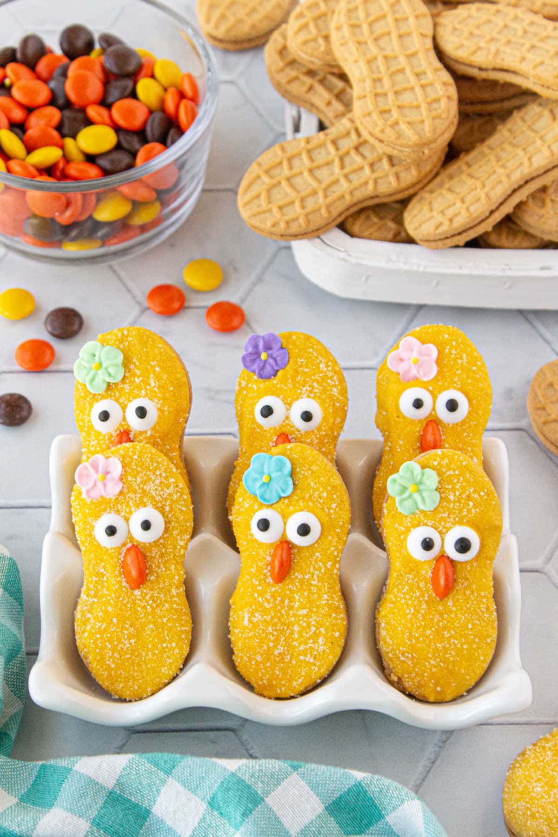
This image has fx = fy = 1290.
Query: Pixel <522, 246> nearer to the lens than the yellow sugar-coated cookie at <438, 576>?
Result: Nope.
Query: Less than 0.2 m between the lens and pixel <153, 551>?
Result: Nope.
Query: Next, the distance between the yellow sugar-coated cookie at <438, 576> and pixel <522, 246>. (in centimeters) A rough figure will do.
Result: Around 15 cm.
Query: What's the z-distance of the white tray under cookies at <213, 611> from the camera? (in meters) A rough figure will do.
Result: Around 0.40 m.
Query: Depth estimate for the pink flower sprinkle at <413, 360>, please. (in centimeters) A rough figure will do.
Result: Around 40 cm.
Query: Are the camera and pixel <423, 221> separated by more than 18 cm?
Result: Yep.
